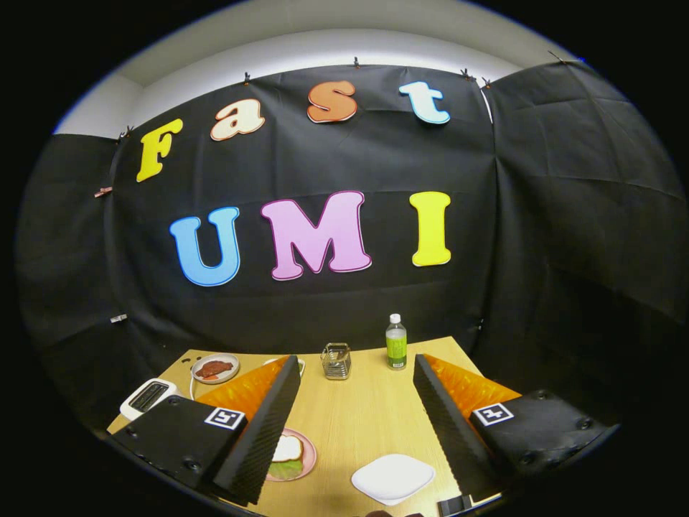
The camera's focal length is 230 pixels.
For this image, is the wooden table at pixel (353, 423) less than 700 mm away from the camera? Yes.
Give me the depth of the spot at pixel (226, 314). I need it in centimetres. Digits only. 84.4
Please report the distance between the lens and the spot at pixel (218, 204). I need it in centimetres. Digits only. 78.4
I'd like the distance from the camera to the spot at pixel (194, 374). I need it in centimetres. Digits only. 62.7
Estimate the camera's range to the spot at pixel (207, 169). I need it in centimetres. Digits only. 76.4
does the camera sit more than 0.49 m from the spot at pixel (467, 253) Yes.
